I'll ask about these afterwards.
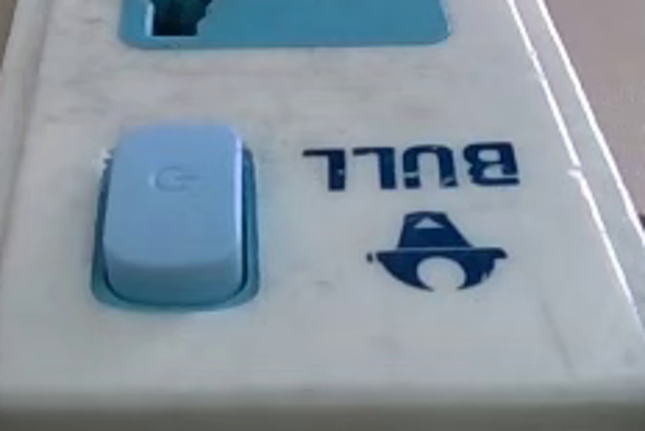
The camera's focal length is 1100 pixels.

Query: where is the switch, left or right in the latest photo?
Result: left
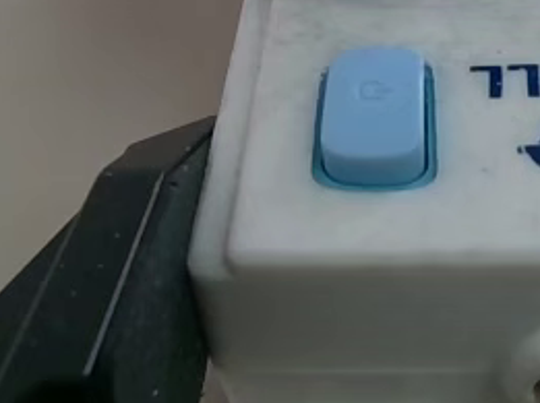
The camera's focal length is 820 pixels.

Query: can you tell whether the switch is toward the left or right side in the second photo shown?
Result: right
